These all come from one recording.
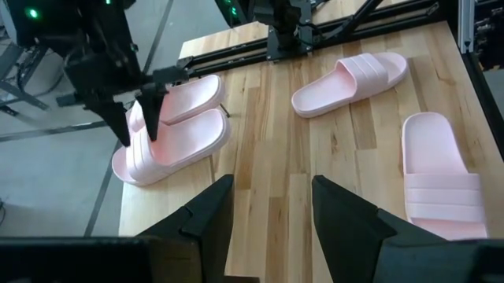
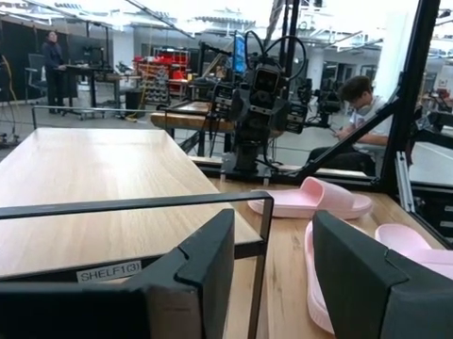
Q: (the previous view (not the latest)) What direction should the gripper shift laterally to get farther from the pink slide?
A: left
